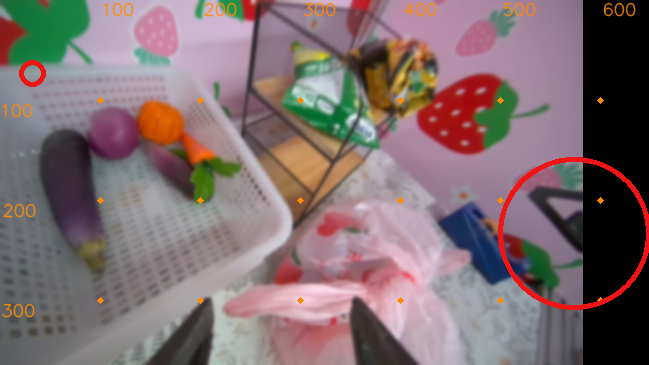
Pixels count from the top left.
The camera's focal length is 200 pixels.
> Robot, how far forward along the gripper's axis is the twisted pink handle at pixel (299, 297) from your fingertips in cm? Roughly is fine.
Around 6 cm
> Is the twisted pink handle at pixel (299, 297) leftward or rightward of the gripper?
Right
